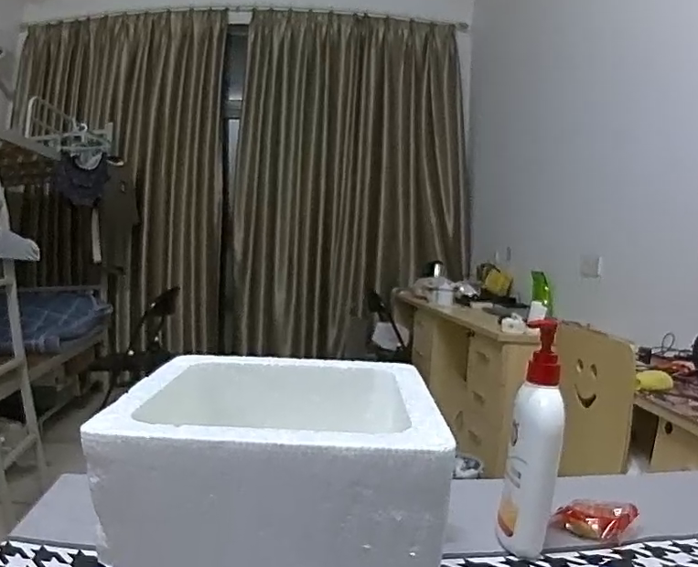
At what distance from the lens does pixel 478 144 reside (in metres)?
3.892

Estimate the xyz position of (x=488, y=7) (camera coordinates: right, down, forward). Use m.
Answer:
(0.975, -2.052, 3.677)

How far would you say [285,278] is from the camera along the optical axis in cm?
388.7

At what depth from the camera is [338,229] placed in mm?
3956

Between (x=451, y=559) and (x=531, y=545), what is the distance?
70mm

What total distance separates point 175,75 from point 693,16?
3287 millimetres

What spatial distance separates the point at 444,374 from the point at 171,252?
2.109 meters

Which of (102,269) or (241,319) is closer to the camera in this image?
(102,269)

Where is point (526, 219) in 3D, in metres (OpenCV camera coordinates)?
(0.998, -0.387, 3.095)

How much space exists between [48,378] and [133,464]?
3155 mm

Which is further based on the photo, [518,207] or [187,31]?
[187,31]

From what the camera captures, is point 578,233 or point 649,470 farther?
point 578,233

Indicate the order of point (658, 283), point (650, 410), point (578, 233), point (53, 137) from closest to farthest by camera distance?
point (650, 410)
point (658, 283)
point (578, 233)
point (53, 137)

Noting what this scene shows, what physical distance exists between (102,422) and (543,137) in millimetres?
3011

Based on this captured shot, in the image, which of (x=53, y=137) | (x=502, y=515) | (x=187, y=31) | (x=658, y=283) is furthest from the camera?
(x=187, y=31)

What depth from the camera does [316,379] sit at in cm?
39.2

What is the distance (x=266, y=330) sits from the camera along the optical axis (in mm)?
3904

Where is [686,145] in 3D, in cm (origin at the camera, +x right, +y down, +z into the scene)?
(117.5, -54.7, 170.9)

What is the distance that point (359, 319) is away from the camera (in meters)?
3.650

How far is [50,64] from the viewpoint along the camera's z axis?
11.894ft

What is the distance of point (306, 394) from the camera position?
1.284 feet

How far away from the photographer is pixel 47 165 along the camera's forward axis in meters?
2.737

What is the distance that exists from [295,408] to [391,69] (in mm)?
3954
